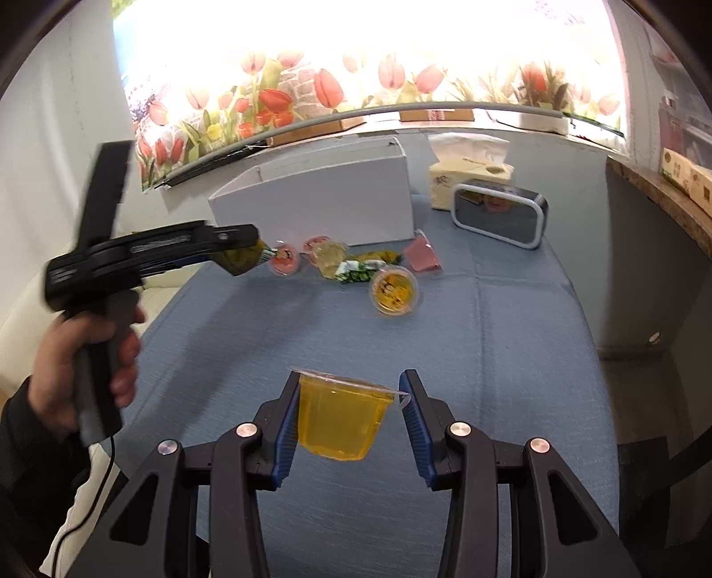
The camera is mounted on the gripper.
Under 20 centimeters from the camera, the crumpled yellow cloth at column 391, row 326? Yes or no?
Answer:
There isn't a crumpled yellow cloth in this view.
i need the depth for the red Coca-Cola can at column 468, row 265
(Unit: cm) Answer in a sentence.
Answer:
I can't find the red Coca-Cola can in this picture.
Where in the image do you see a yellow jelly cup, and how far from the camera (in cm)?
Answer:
column 394, row 289, 25.8 centimeters
